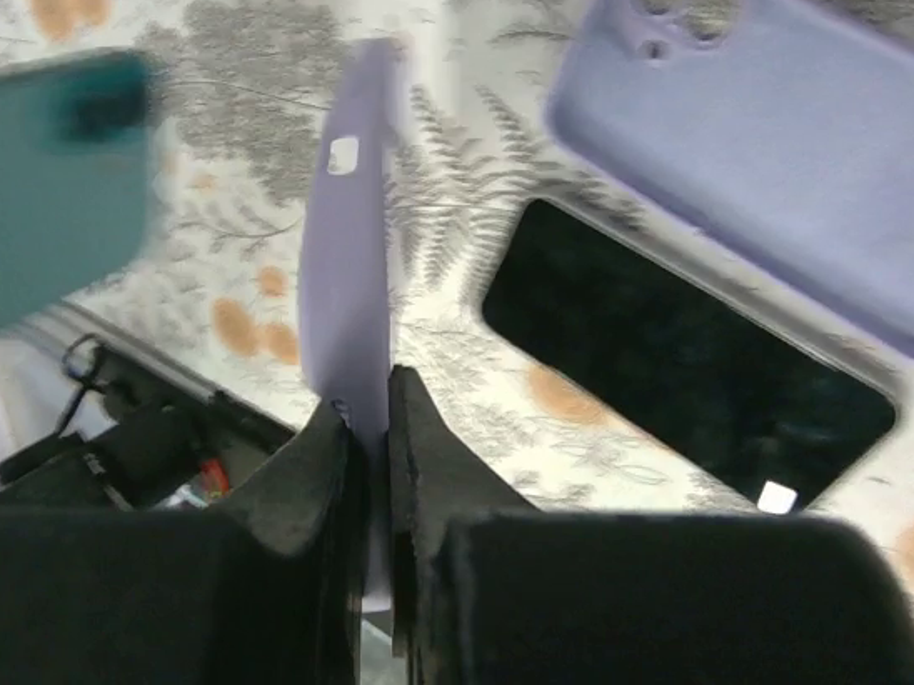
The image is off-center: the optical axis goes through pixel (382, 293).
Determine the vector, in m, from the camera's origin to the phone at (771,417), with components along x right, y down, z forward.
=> (0.138, 0.044, 0.253)
